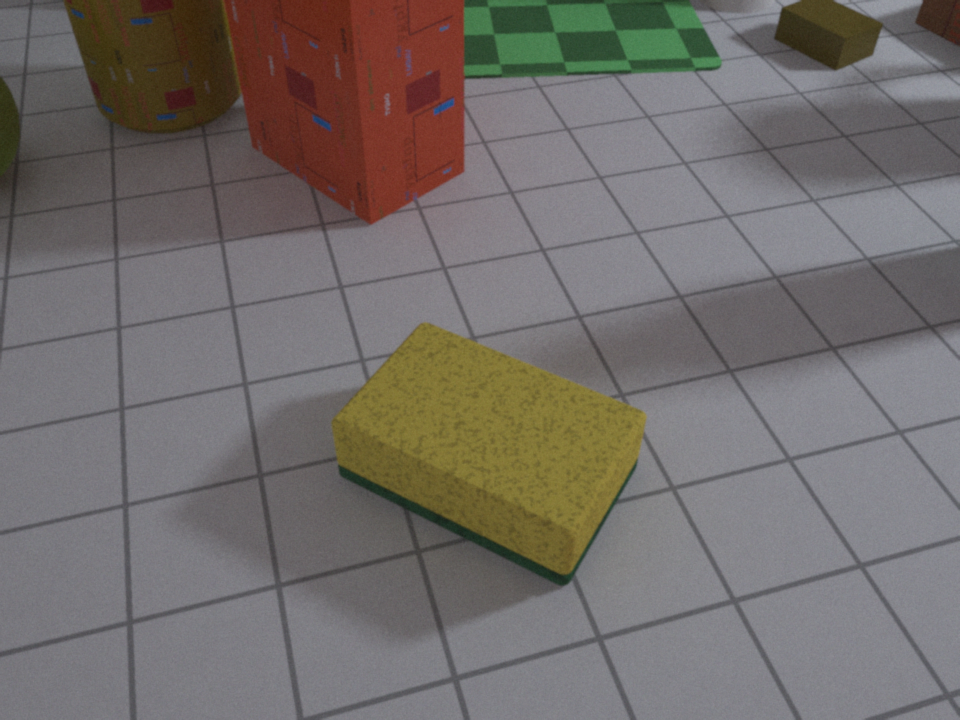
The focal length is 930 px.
Is the distance from the camera to the sponge at (490, 449) greater than the distance to the block at (828, 32)? -> no
What's the z-distance of the point at (99, 103) from the camera in cm? -> 49.4 cm
How far apart are the point at (99, 103) and the sponge at (490, 449) in real space, point to point in cm? -> 32.3 cm
The point at (172, 123) — depth in cm? -> 48.9 cm
Camera-to-point at (95, 605) range in cm? -> 30.1 cm
Give the depth of the point at (417, 152) relative to the camera. Give it in cm. -> 44.0 cm
